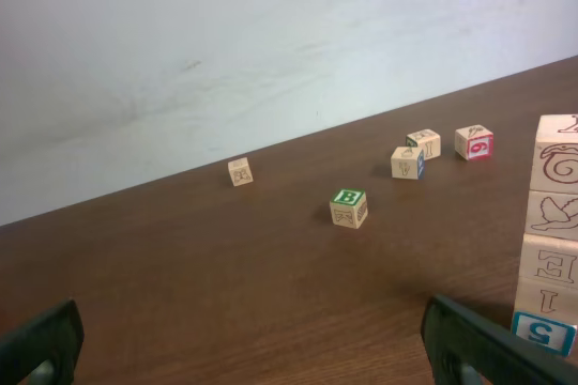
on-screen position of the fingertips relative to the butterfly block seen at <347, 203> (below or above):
Below
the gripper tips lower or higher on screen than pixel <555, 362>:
Higher
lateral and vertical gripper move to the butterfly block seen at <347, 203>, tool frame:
Right 9.9 centimeters and down 10.1 centimeters
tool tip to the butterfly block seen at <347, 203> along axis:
25.8 centimeters
